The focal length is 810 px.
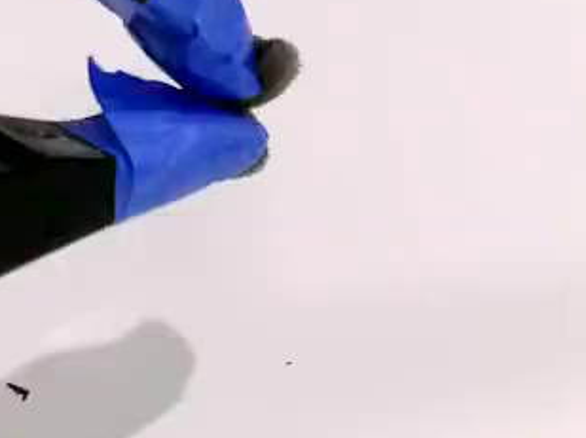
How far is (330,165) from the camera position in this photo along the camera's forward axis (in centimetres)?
20.1

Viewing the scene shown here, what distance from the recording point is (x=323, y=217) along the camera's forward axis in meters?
0.19

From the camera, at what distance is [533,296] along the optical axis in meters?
0.17

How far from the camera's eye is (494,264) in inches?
6.94

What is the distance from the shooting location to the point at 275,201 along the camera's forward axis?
0.19 metres

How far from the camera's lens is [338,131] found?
212mm
